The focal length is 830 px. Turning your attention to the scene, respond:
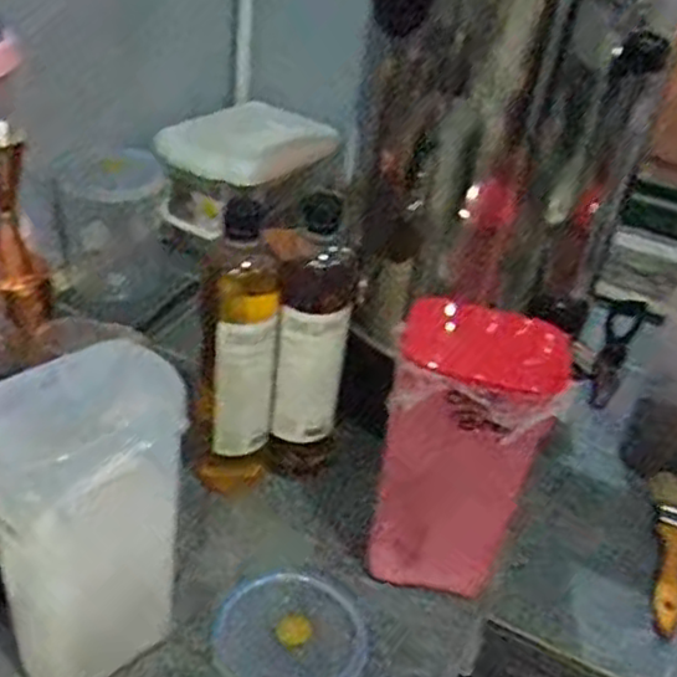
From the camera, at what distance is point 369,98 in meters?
0.758

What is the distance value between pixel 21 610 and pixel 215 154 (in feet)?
2.210

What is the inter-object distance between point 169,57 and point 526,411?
97.4cm

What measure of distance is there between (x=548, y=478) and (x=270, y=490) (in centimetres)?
27.8

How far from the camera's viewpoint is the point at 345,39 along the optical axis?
1.138m

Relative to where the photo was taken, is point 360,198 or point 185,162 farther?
point 185,162

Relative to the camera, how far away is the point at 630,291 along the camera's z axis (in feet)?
3.865

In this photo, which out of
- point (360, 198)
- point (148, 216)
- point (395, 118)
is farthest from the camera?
point (148, 216)

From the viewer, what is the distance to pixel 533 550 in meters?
0.744

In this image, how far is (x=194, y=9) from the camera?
1249mm

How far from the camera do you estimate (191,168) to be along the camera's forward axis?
3.545ft

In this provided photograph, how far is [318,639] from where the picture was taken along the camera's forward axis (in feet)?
2.117

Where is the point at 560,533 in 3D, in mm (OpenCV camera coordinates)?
(205, 180, 766)

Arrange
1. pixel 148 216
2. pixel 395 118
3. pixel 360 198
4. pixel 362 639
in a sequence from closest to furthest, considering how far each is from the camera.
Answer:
pixel 362 639
pixel 395 118
pixel 360 198
pixel 148 216

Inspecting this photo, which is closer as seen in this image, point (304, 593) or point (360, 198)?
point (304, 593)

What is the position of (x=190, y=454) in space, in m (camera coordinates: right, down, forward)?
(-0.141, 0.110, 0.785)

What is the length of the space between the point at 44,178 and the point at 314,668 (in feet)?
2.231

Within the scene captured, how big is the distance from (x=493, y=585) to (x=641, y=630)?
0.128m

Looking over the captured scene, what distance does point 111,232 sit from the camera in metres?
1.044

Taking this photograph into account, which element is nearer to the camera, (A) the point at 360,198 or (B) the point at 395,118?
(B) the point at 395,118

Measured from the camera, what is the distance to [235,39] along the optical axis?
4.126ft

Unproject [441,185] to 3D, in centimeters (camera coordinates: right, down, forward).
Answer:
(9.1, -13.6, 73.7)

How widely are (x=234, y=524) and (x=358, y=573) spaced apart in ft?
0.396
